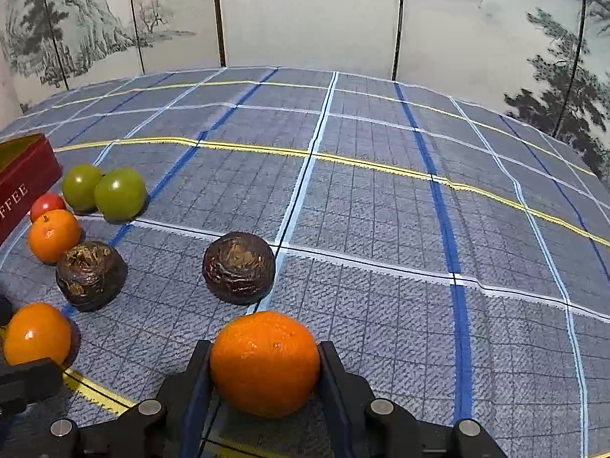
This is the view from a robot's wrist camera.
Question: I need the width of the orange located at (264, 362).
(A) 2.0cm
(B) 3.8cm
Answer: B

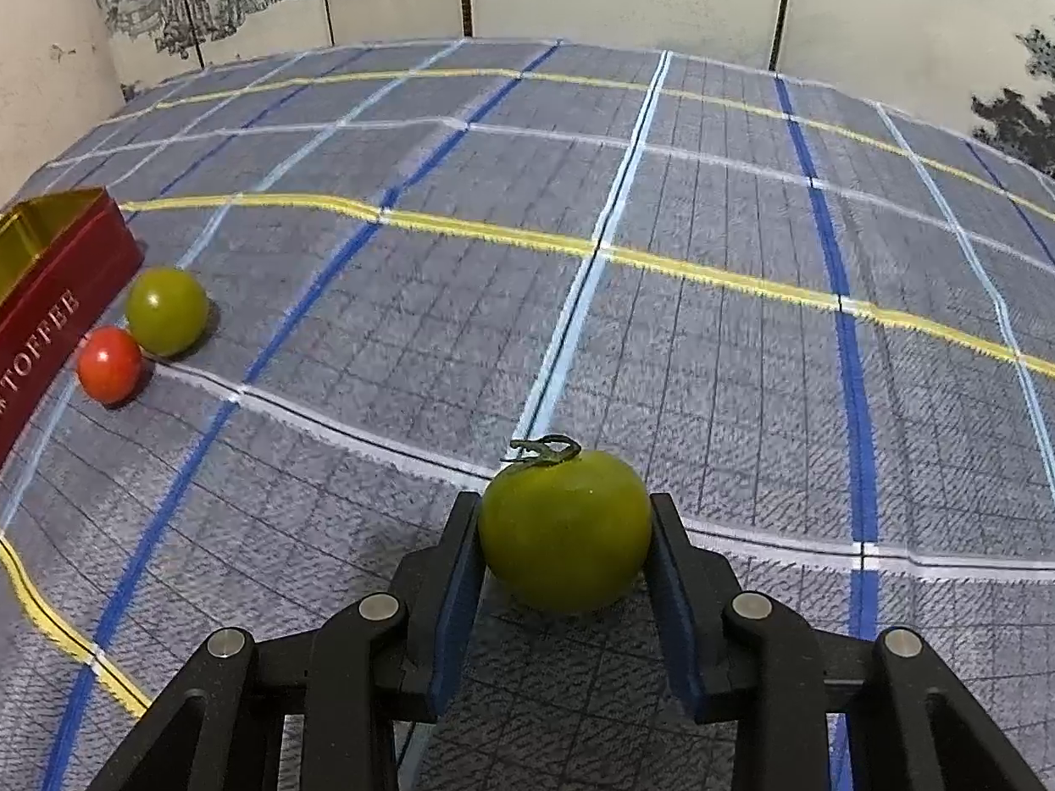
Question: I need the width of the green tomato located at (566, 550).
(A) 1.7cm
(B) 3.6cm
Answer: B

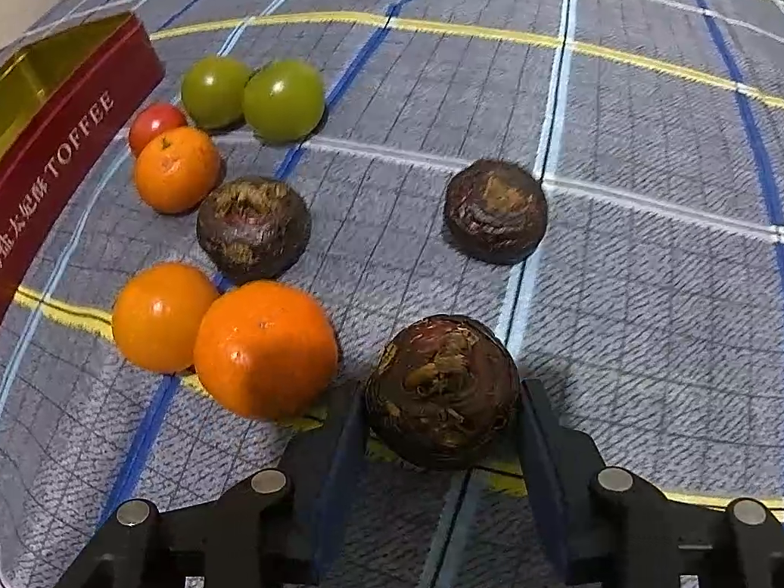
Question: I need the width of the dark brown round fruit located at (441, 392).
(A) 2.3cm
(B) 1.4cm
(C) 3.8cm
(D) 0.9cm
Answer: C

